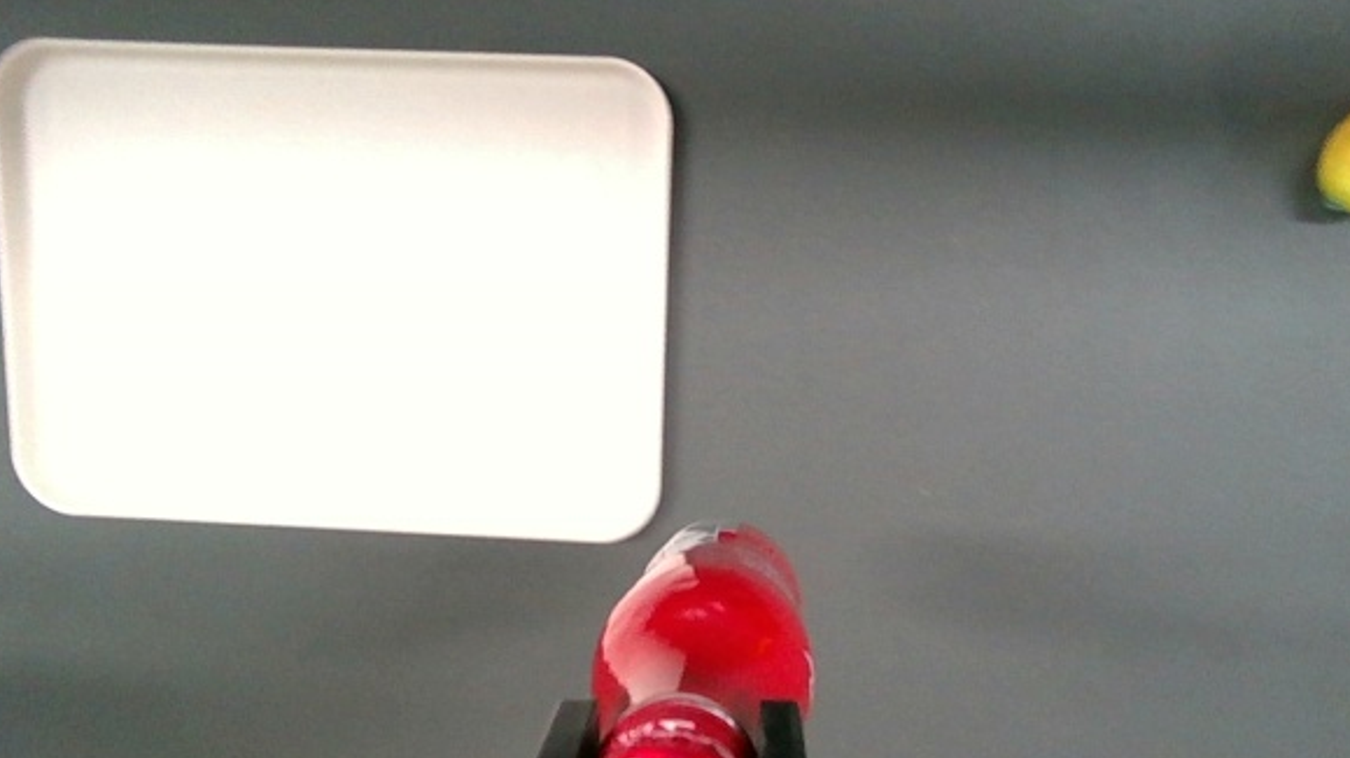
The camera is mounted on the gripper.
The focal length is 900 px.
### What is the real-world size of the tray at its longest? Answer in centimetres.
around 38.4 cm

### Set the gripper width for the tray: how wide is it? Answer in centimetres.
around 27.0 cm

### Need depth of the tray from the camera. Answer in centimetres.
around 51.1 cm

